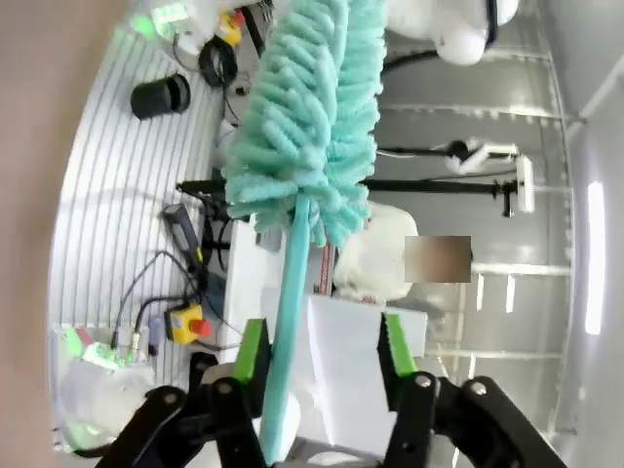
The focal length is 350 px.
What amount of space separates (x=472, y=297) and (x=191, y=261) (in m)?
1.997

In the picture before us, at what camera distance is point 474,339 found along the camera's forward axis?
2144mm

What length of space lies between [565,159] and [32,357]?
10.023 feet

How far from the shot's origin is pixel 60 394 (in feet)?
1.308

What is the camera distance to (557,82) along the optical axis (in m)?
2.330

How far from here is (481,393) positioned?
0.091 meters

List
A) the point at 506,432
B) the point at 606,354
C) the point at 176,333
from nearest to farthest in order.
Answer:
the point at 506,432
the point at 176,333
the point at 606,354

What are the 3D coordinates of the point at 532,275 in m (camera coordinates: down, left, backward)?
(0.173, -1.453, -2.094)

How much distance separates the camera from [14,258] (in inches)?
11.35

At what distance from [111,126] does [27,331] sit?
35.2 cm

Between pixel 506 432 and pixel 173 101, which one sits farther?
pixel 173 101

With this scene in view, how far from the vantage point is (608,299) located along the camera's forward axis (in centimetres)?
163.6

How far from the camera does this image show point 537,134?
230.7cm

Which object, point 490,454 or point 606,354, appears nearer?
point 490,454

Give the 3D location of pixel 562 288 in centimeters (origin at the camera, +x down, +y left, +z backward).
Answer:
(26.1, -166.0, -200.6)

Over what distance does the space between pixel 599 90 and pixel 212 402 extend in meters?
2.853

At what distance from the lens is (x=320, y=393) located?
0.764m
